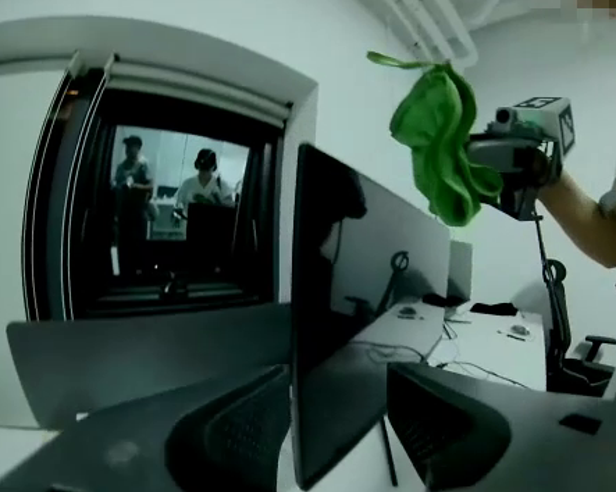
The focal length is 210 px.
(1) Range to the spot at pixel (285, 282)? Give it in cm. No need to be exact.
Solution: approximately 84 centimeters
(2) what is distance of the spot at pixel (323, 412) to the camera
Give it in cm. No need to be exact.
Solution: approximately 18 centimeters
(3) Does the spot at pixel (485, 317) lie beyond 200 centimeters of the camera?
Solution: nope
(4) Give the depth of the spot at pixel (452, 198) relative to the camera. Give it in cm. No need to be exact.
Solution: approximately 15 centimeters
